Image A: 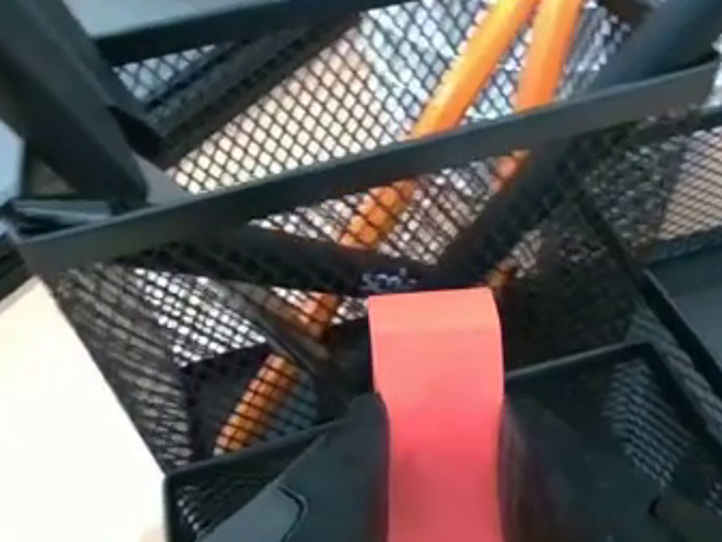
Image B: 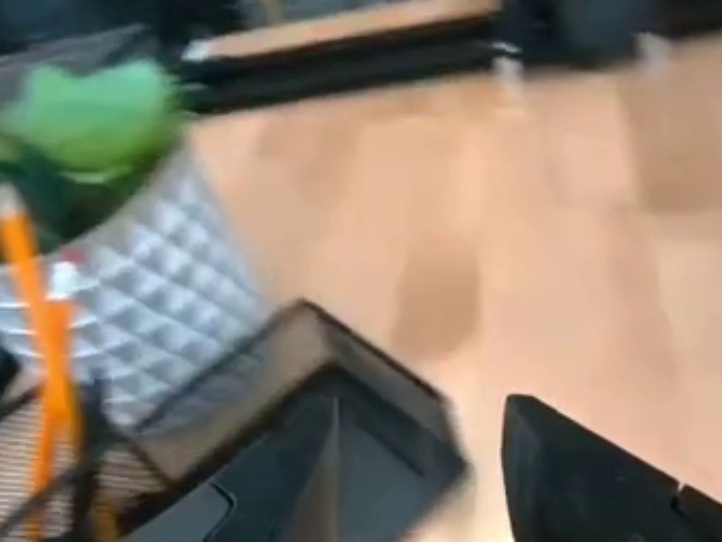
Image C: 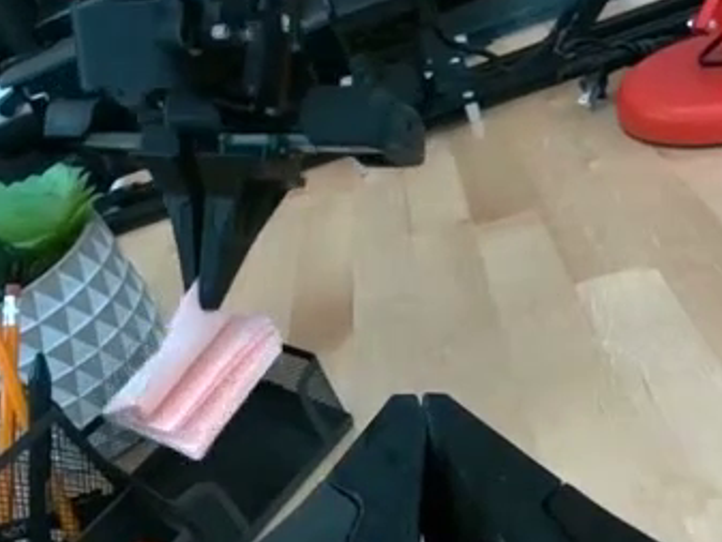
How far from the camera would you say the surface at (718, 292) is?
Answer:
About 14.6 inches from the camera.
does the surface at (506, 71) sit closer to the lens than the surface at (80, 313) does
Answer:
no
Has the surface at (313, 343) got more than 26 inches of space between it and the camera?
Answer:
no
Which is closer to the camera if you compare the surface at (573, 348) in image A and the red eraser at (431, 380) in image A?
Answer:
The red eraser at (431, 380) in image A, by the look of it.
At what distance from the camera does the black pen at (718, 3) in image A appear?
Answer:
The depth is 3.9 inches.
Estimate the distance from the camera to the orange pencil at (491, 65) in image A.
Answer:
About 5.3 inches from the camera.
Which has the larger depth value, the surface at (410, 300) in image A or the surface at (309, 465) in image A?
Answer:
The farther one is the surface at (410, 300) in image A.
